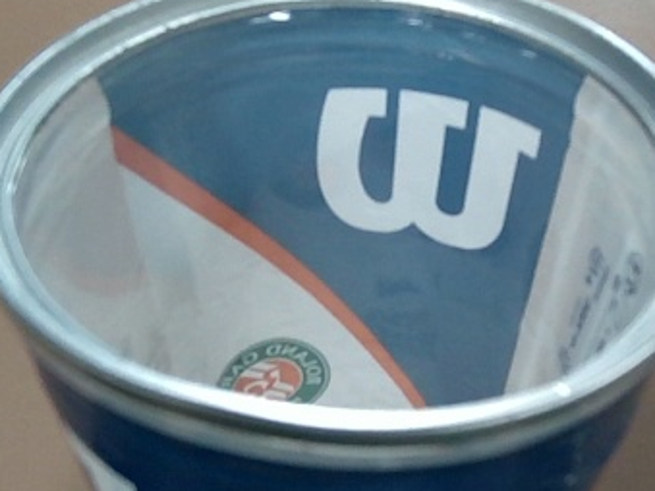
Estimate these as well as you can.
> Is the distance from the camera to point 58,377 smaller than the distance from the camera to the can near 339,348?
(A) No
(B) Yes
B
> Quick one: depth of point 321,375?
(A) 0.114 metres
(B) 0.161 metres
B
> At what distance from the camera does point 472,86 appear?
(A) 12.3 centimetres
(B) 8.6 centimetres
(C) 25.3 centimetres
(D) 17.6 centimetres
A
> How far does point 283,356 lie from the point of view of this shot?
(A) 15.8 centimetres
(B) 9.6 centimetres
A
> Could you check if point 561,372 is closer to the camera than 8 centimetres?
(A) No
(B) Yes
A
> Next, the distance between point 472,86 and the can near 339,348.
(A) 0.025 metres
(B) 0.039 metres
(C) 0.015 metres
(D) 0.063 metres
D
